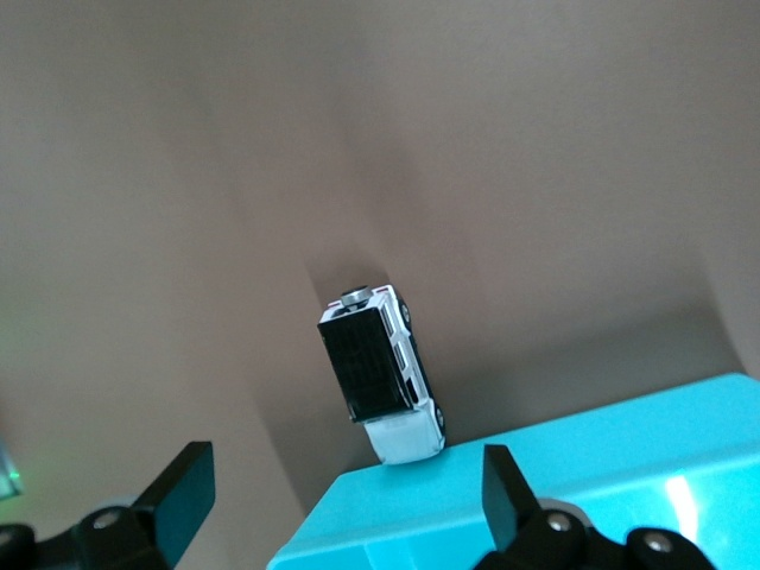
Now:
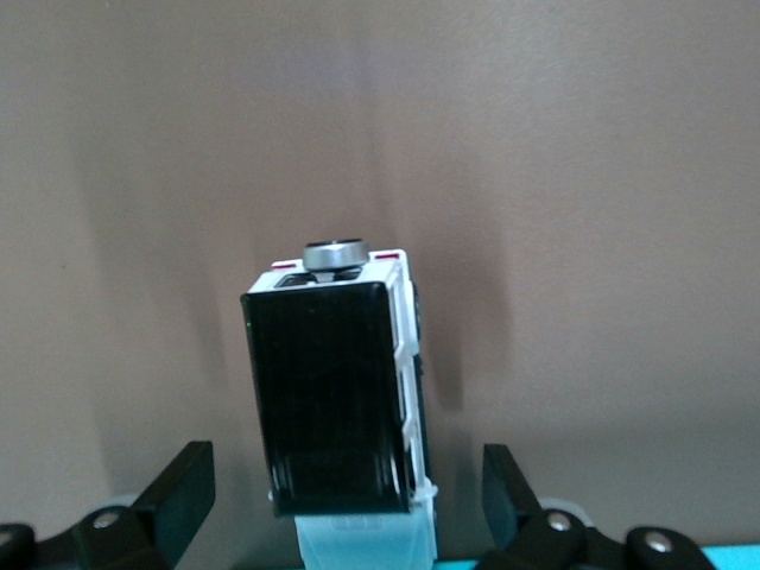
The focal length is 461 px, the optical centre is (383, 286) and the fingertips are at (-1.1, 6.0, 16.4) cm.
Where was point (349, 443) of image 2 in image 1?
[378, 381]
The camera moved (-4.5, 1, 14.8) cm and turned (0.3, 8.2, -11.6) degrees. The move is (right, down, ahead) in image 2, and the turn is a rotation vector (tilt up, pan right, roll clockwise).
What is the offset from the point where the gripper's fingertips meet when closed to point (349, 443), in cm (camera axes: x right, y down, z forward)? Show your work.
In image 1: (378, 381)
Lens distortion: small
Without the rotation = (378, 381) rotated by (-0.3, -8.2, 11.6) degrees = (292, 375)
Shift in y = 375 − 443 = -68 px
Pixels from centre = 375 − 286 = 89 px
Depth = (focal length × move down − pixels from centre × move ahead) / shift = (461 × 1 − 89 × 14.8) / (-68) = (461 − 1317.2) / (-68) = -856.2 / (-68) = 12.6 cm
Right of the camera = (x − centre x) × depth / focal length = (349 − 383) × 12.6 / 461 = -0.9 cm
Down from the camera = (y − centre y) × depth / focal length = (443 − 286) × 12.6 / 461 = 4.3 cm
Offset = (right, down, depth) − fingertips = (-0.9, 4.3, 12.6) − (-1.1, 6.0, 16.4) = (0.2, -1.7, -3.8) cm
Between the fingers? no
